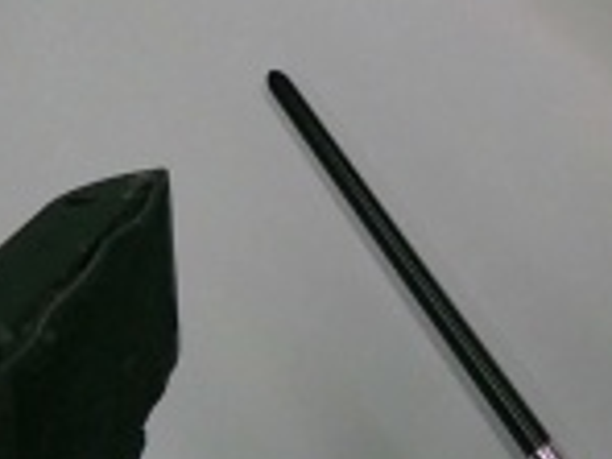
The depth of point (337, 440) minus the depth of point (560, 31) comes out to -0.05m.
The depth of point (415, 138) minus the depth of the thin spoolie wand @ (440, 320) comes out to 0.03m.
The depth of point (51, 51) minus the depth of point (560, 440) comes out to 0.07m.
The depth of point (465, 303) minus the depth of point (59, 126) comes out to -0.04m.
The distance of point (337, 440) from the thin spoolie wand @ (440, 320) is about 0.03m.
